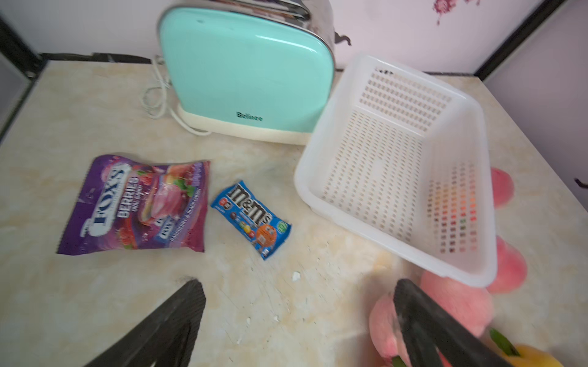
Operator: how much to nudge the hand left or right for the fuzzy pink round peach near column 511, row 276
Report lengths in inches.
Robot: Just about 11.7 in to the right.
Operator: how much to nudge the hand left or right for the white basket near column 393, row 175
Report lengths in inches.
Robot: Just about 7.5 in to the right.
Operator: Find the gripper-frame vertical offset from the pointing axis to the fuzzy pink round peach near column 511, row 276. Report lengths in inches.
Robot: Shift 6.1 in down.
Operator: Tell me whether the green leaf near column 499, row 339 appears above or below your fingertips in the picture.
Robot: The green leaf near column 499, row 339 appears below the fingertips in the picture.
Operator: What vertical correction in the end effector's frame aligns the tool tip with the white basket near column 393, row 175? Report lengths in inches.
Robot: Go 3.6 in down.
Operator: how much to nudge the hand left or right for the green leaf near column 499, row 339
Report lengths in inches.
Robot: Just about 10.8 in to the right.
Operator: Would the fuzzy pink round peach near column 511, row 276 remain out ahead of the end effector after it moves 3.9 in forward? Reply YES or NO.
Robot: YES
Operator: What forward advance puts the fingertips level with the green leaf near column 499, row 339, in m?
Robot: 0.090 m in the pointing direction.
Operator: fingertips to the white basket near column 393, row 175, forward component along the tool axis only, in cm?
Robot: 29.8 cm ahead.
